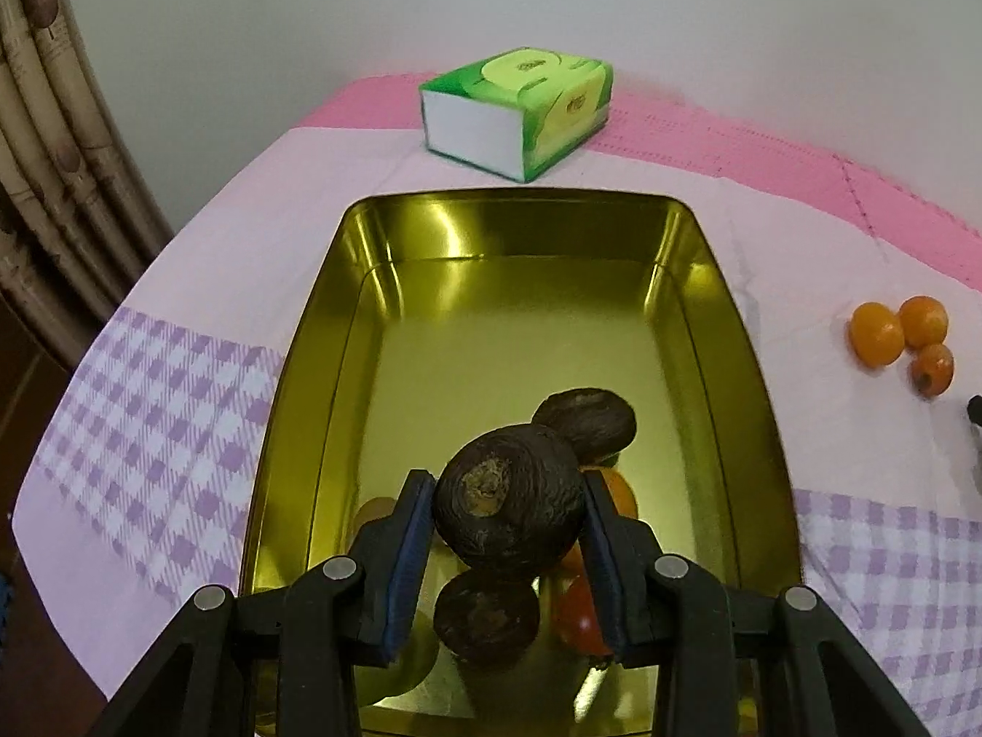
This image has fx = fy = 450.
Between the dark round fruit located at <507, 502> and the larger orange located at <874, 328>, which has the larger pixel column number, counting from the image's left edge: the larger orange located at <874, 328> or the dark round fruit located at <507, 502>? The larger orange
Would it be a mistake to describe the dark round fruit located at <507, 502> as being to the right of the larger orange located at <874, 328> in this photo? Yes
